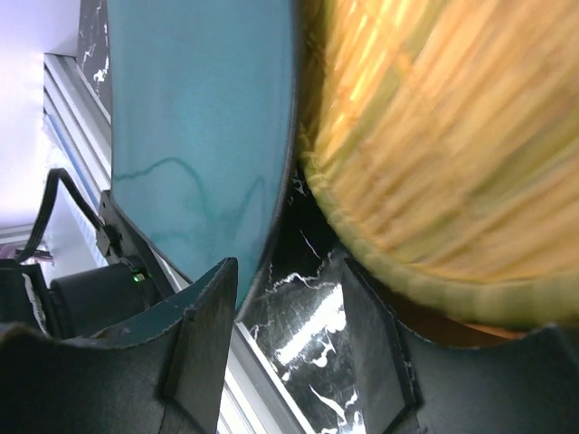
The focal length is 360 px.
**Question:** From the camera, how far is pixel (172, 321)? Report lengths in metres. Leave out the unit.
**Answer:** 0.082

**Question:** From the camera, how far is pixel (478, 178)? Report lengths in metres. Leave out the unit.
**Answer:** 0.087

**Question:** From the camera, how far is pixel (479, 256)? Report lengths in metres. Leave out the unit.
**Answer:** 0.088

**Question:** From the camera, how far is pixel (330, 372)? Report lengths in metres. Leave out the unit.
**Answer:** 0.172

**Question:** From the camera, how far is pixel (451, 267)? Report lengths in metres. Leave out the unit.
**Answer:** 0.093

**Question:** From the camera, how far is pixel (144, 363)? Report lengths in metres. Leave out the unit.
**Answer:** 0.058

